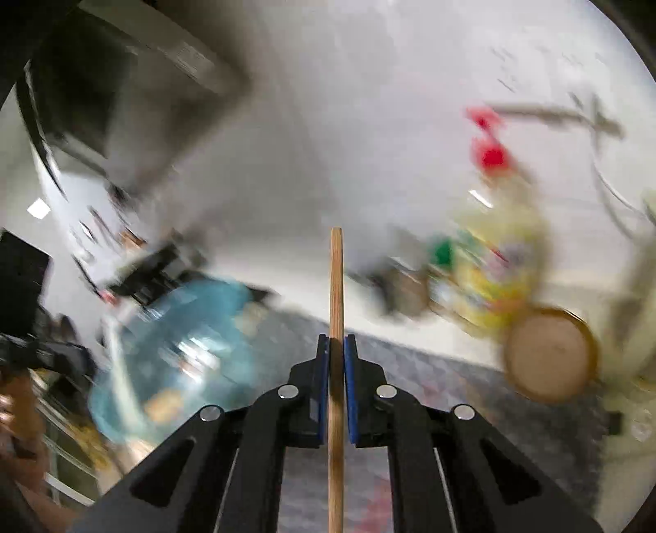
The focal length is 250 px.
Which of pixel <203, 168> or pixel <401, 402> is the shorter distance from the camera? Pixel <401, 402>.
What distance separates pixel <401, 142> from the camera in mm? About 290 mm.
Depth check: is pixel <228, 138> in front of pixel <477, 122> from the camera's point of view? No.
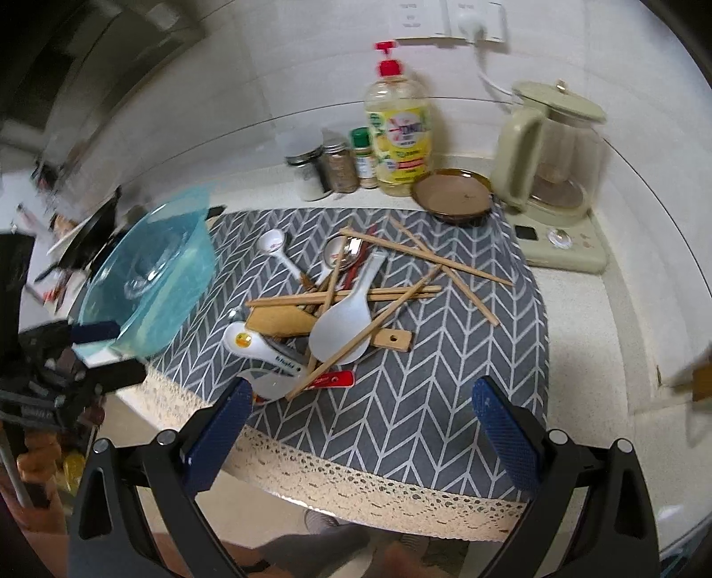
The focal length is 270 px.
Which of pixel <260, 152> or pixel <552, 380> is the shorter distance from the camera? Pixel <552, 380>.
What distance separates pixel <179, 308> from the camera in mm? About 335 mm.
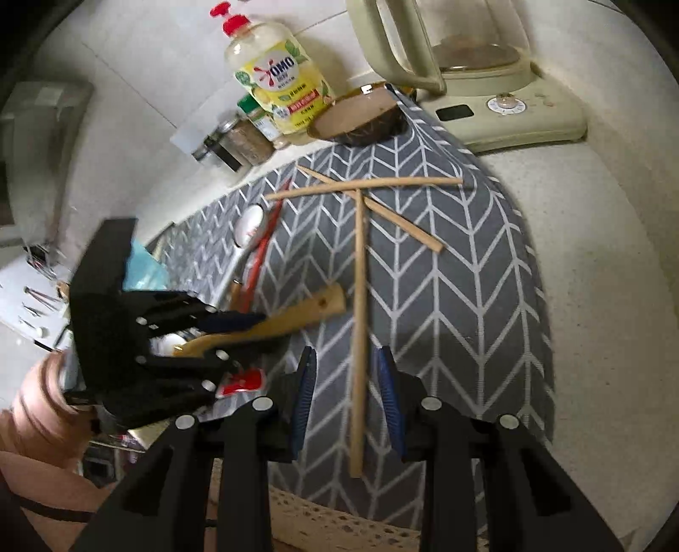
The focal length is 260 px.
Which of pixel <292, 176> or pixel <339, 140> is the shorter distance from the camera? Pixel <339, 140>.
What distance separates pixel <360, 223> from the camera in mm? About 210 mm.
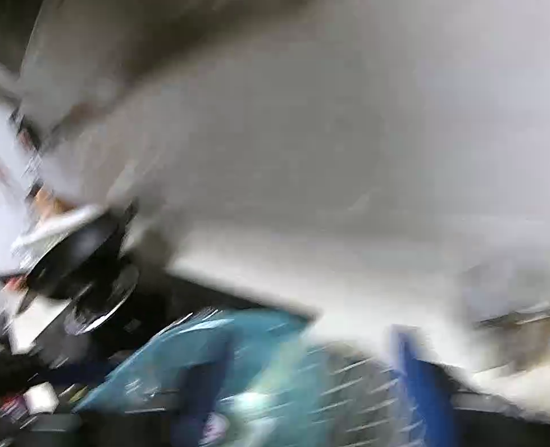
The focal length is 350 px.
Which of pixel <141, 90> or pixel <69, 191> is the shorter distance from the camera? Pixel <141, 90>.
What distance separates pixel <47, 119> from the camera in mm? About 843 mm.
